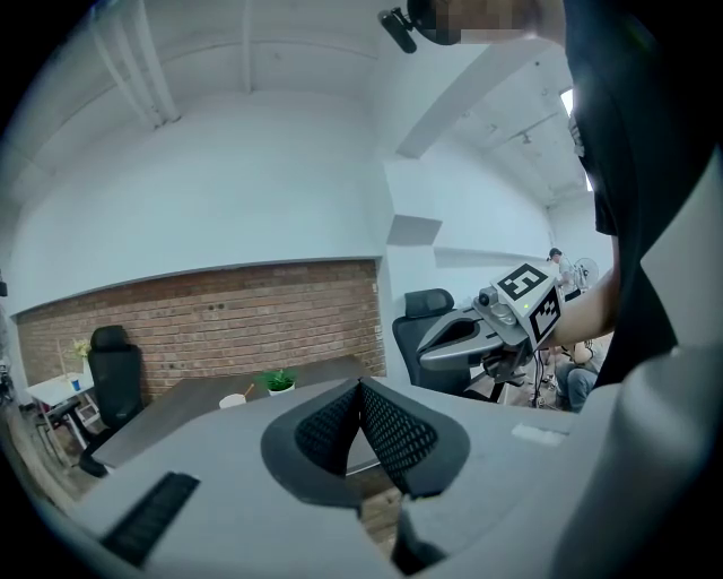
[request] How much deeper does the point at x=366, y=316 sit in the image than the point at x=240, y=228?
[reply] 39.8 centimetres.
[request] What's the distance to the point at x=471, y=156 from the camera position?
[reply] 176.5 centimetres.
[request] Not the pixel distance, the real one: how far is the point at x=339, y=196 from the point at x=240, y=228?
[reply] 66.1 centimetres.
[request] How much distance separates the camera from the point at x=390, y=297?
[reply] 111.5 centimetres.
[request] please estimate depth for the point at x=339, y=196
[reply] 106.4 centimetres.
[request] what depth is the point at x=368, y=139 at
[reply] 117.7 centimetres.
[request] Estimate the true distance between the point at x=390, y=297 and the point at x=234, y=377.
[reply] 112.9 centimetres.
